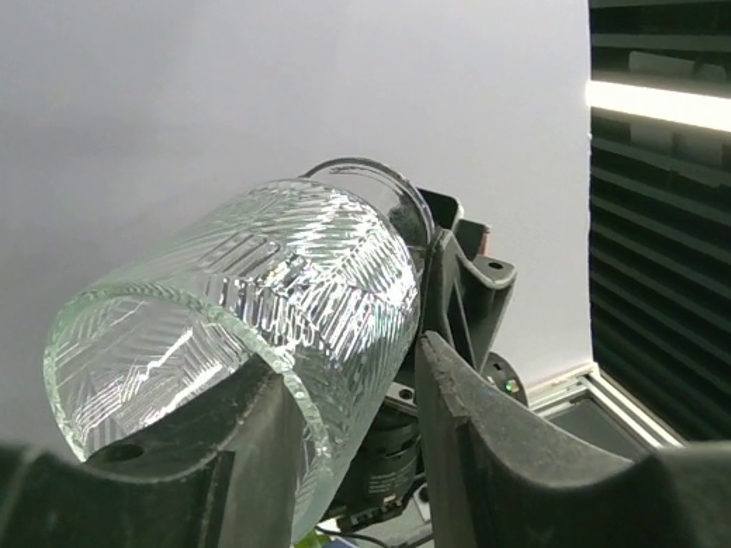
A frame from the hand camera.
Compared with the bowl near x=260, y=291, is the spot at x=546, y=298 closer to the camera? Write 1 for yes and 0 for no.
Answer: 0
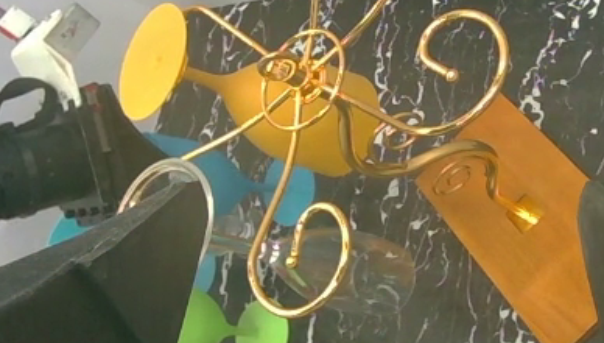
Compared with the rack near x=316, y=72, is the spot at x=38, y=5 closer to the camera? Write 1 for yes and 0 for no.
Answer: 0
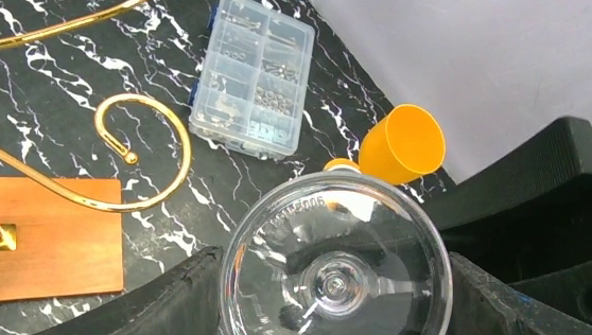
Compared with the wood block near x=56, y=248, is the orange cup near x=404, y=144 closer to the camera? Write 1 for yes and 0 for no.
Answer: 0
